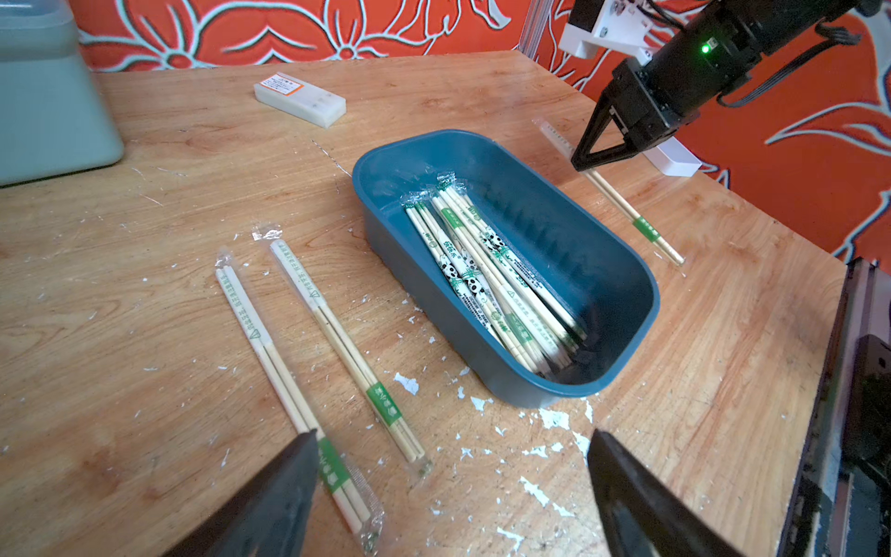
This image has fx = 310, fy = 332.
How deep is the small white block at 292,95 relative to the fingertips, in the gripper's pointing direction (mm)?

367 millimetres.

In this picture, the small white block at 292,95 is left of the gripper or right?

Left.

